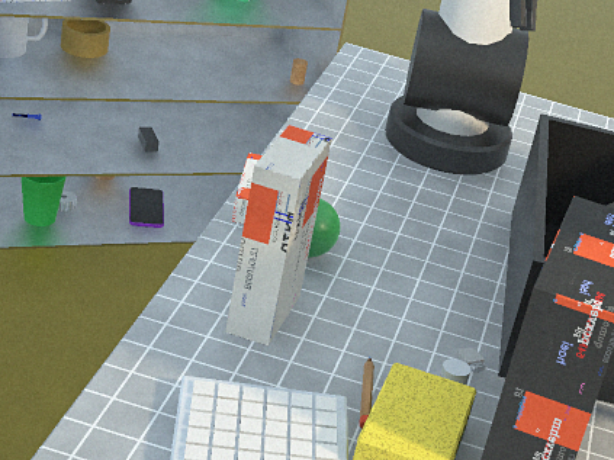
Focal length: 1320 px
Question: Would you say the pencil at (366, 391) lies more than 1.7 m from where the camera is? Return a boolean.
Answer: false

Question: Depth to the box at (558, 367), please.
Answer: It's about 0.89 m away.

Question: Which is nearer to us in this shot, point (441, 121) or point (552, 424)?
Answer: point (552, 424)

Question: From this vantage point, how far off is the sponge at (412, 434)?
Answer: 0.98 m or so.

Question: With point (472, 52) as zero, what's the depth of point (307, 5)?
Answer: Looks like 1.23 m.

